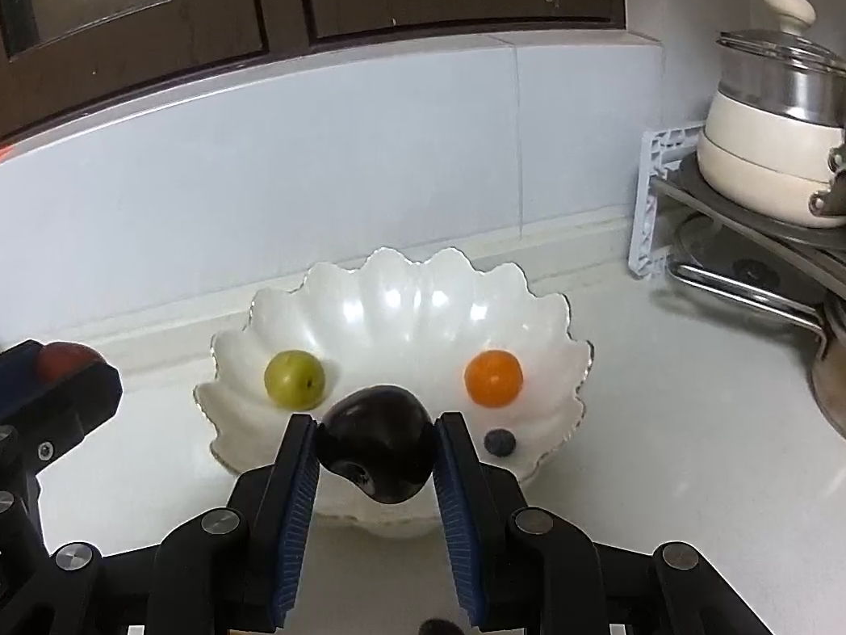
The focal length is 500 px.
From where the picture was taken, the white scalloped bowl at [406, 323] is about 45.4 centimeters away.
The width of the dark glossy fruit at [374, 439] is 2.8 centimeters.
